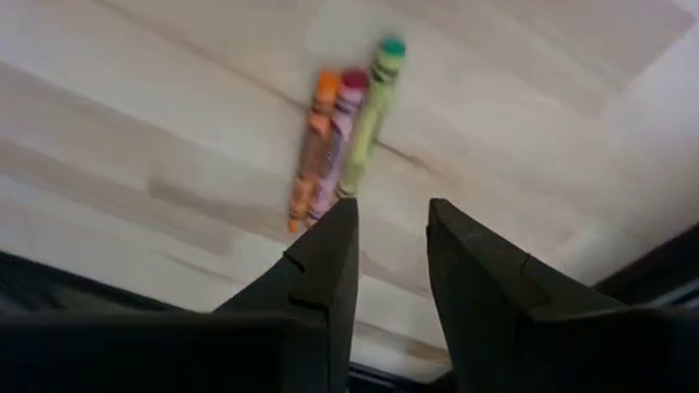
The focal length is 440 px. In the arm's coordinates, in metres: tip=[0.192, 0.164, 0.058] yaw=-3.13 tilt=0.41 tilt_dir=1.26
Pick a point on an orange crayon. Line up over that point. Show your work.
Orange crayon: pixel (318, 129)
Going straight down, the gripper lands at: (414, 83)
Offset right in the image ≈ -0.033 m
Offset up in the image ≈ -0.018 m
Image right, in the arm's axes = (cos(yaw), sin(yaw)) = (cos(-3.13), sin(-3.13)) = (-1.000, -0.012)
Image up, in the arm's axes = (-sin(yaw), cos(yaw)) = (0.012, -1.000)
Move = offset right · image right + offset up · image up = -0.033 · (-1.000, -0.012) + (-0.018) · (0.012, -1.000) = (0.033, 0.018) m
Goal = tip + move = (0.192, 0.164) + (0.033, 0.018) = (0.225, 0.182) m
Distance to move = √(0.033² + 0.018²) = 0.038 m
Lined up already (within 0.02 m)? 0.038 ≥ 0.02, so no
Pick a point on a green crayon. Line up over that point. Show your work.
Green crayon: pixel (387, 65)
Going straight down, the gripper lands at: (414, 83)
Offset right in the image ≈ -0.009 m
Offset up in the image ≈ 0.009 m
Image right, in the arm's axes = (cos(yaw), sin(yaw)) = (cos(-3.13), sin(-3.13)) = (-1.000, -0.012)
Image up, in the arm's axes = (-sin(yaw), cos(yaw)) = (0.012, -1.000)
Move = offset right · image right + offset up · image up = -0.009 · (-1.000, -0.012) + 0.009 · (0.012, -1.000) = (0.009, -0.009) m
Goal = tip + move = (0.192, 0.164) + (0.009, -0.009) = (0.201, 0.155) m
Distance to move = √(0.009² + (-0.009)²) = 0.013 m
Lined up already (within 0.02 m)? 0.013 < 0.02, so yes
